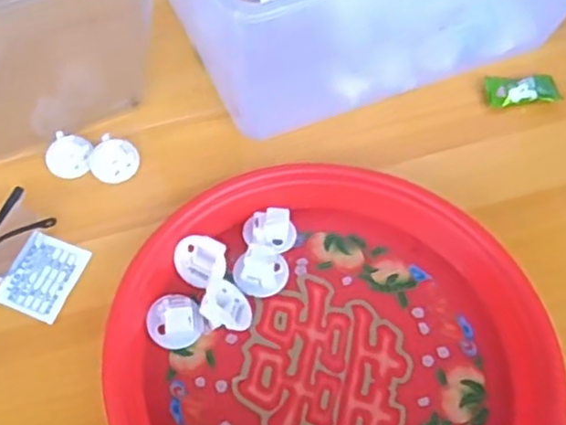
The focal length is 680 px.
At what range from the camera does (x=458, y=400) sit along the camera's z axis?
389mm

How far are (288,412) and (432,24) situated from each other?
0.964 ft

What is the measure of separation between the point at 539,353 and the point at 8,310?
0.30 meters

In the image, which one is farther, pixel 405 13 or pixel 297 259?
pixel 405 13

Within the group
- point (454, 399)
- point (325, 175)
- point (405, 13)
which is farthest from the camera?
point (405, 13)

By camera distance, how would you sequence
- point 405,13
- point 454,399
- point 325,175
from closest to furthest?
1. point 454,399
2. point 325,175
3. point 405,13

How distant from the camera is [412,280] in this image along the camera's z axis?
42.3 centimetres

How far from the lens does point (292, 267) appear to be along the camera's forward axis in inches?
16.58

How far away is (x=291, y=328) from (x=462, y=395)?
3.90 inches

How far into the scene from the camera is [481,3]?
0.52 m

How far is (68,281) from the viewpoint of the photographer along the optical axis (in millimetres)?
407

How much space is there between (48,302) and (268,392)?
0.14 metres

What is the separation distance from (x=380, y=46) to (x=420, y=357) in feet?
0.73

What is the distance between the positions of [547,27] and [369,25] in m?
0.13

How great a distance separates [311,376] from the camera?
389 mm

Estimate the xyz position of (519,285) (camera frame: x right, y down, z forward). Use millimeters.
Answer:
(131, 41, 402)

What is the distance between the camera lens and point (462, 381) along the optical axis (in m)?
0.40

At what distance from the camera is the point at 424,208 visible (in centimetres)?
42.5

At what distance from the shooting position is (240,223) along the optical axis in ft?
1.40

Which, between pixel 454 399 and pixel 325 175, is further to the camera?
pixel 325 175

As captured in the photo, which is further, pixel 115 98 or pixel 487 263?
pixel 115 98

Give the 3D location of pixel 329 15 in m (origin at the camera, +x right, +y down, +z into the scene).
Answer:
(0.032, -0.143, 0.503)

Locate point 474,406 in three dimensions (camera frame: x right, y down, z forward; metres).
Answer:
(0.103, 0.106, 0.389)
